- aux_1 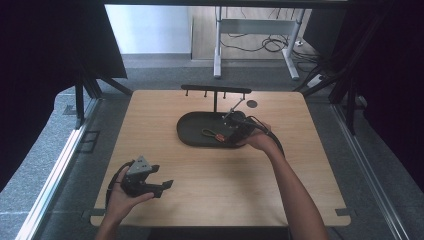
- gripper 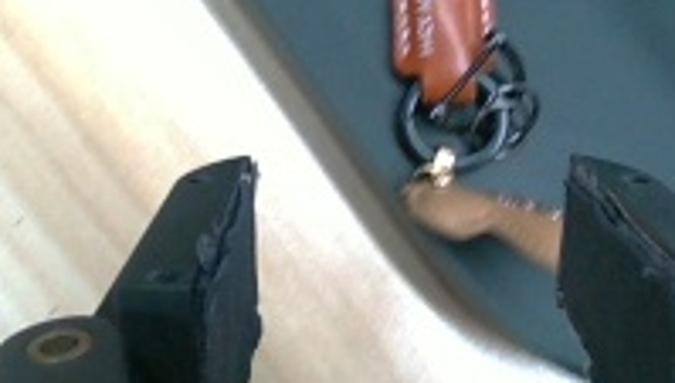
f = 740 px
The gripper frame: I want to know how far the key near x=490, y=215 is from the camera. That's 17.4 centimetres.
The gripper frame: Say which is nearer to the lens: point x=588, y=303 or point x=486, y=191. Point x=588, y=303, I think.
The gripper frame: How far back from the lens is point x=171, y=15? It's 19.0 centimetres away.
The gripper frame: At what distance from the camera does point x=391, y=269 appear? That's 18.7 centimetres.
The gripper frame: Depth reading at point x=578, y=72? I'd say 19.2 centimetres.
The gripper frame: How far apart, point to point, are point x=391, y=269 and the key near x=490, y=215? That's roughly 2.9 centimetres.
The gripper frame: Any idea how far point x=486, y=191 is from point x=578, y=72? 4.0 centimetres
